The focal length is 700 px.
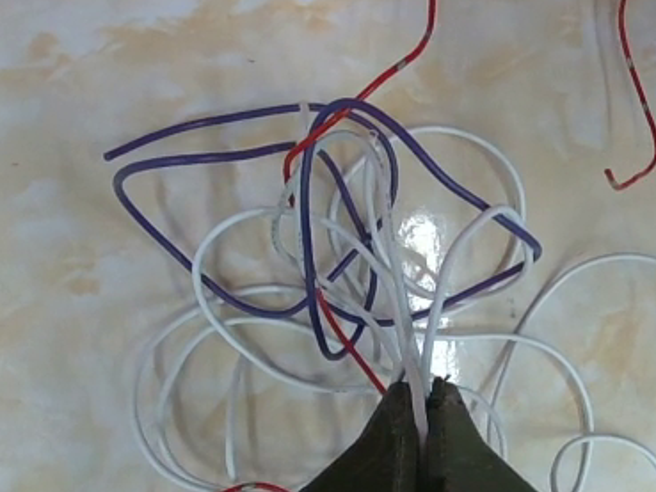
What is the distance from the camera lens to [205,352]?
176mm

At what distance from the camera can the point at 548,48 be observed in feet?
0.654

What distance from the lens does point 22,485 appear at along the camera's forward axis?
0.545ft

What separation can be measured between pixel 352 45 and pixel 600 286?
0.101 metres

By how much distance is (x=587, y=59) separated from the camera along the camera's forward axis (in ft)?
0.663

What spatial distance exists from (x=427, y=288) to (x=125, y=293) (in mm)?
77

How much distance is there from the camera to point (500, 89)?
0.195 metres

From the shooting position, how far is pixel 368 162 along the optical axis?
186 millimetres

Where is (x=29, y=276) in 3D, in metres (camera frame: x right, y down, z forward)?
(-0.067, 0.007, 0.167)

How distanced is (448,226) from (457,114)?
0.031 m

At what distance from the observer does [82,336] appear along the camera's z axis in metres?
0.170

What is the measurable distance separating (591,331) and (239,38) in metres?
0.129

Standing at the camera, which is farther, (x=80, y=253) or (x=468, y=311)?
(x=468, y=311)

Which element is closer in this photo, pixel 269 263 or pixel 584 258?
pixel 269 263

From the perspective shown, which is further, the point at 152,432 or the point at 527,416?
the point at 527,416

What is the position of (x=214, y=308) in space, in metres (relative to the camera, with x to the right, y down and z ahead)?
(-0.028, 0.016, 0.177)

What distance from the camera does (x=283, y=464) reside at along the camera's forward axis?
0.180 meters
